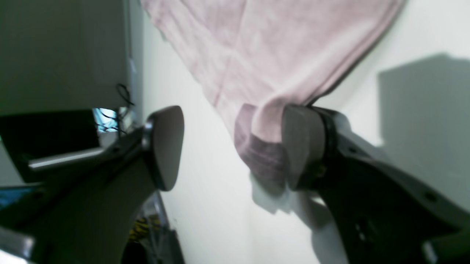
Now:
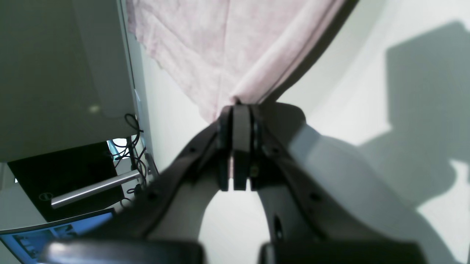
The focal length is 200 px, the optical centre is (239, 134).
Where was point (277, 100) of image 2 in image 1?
moved
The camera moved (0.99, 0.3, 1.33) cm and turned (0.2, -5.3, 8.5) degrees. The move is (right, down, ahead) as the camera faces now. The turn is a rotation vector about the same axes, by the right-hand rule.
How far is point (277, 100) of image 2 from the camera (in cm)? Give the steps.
Match in image 1: it moved, so can't triangulate
Estimated depth ~ 11.9 cm
